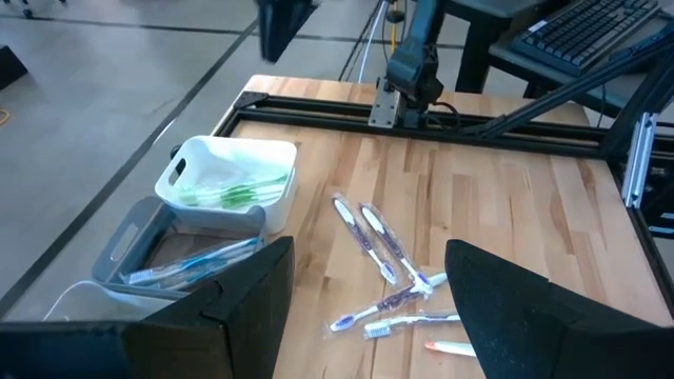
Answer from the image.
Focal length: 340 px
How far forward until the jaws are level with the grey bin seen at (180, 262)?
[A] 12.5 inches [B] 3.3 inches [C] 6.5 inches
[A]
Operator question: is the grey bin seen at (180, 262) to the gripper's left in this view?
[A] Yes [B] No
[A]
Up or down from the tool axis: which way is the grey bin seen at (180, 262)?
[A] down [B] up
[A]
